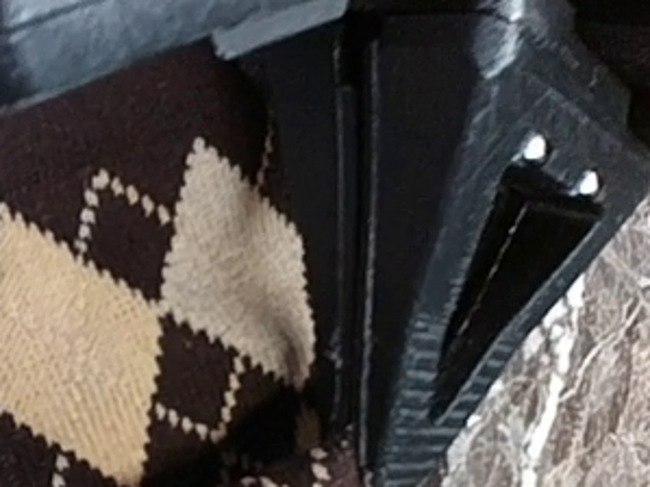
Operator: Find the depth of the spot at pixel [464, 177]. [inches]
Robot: 4.0
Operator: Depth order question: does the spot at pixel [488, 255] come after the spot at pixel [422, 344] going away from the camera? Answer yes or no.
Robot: Yes
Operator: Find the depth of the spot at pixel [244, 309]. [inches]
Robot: 5.5
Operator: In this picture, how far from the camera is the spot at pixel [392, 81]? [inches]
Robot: 4.1
